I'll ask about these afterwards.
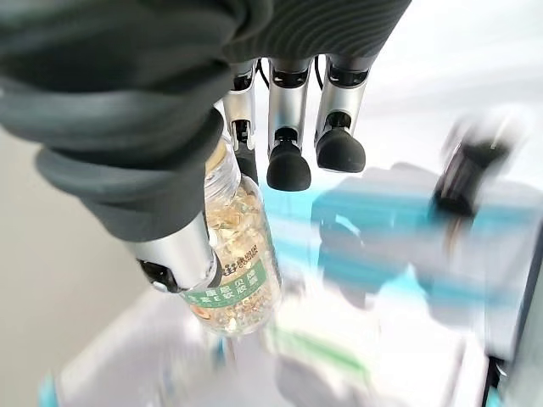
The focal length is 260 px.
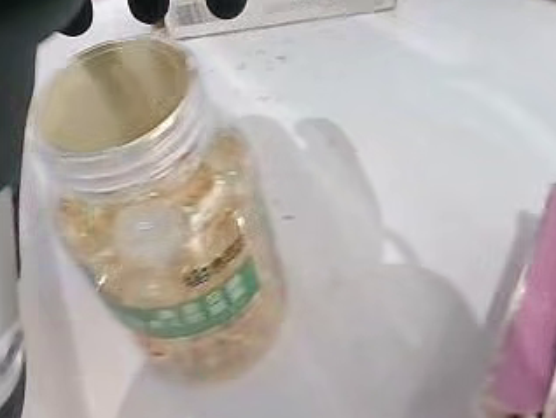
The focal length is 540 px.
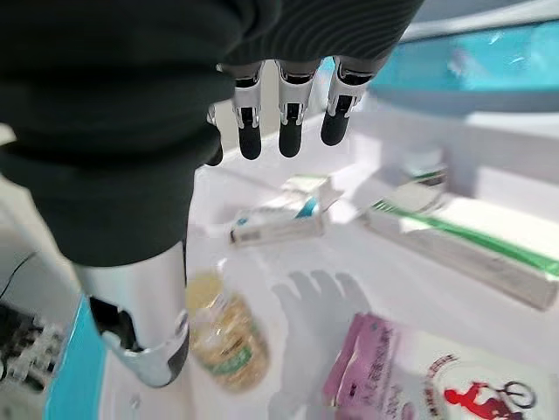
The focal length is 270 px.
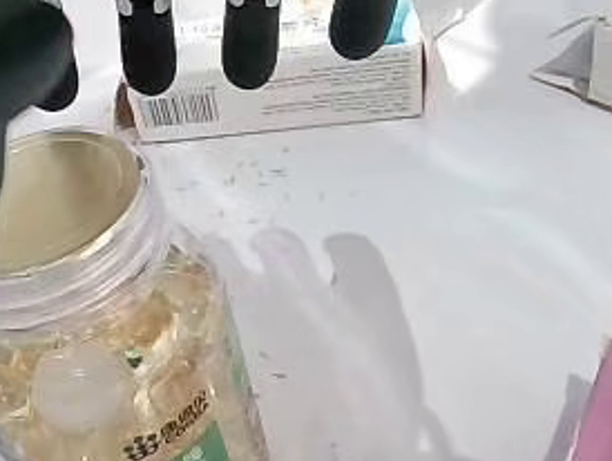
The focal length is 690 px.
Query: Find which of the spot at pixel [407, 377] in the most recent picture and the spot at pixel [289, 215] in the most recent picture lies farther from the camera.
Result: I'd go with the spot at pixel [289, 215] in the most recent picture.
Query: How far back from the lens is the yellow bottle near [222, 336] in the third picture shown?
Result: The camera is 7.6 inches from the yellow bottle near [222, 336] in the third picture shown.
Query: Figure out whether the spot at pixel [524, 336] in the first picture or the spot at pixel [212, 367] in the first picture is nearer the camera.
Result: Pretty sure it's the spot at pixel [524, 336] in the first picture.
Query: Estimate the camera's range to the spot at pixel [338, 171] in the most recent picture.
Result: The spot at pixel [338, 171] in the most recent picture sits about 10.7 inches away.
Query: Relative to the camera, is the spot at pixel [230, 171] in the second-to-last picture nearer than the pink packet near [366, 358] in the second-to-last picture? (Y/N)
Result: N
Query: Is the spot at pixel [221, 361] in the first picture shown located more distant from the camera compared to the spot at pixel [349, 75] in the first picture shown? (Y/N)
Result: Y
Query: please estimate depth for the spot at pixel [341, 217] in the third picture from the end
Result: The spot at pixel [341, 217] in the third picture from the end sits about 8.2 inches away.
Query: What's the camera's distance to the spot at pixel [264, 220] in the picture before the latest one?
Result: About 14.4 inches.
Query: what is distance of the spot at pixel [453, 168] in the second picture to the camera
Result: I'd estimate 8.5 inches.
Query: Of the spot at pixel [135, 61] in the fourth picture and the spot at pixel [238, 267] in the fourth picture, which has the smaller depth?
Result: The spot at pixel [135, 61] in the fourth picture.
